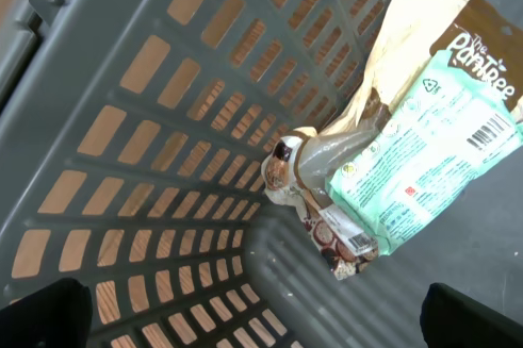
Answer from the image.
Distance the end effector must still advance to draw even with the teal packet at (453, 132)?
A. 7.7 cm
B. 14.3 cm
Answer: B
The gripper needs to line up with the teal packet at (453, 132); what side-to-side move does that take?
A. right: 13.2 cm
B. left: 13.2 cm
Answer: A
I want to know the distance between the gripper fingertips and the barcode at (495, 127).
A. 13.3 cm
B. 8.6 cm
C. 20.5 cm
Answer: C
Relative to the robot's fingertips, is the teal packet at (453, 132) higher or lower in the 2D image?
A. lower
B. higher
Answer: B
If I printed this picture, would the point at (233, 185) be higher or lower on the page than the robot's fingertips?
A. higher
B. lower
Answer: A
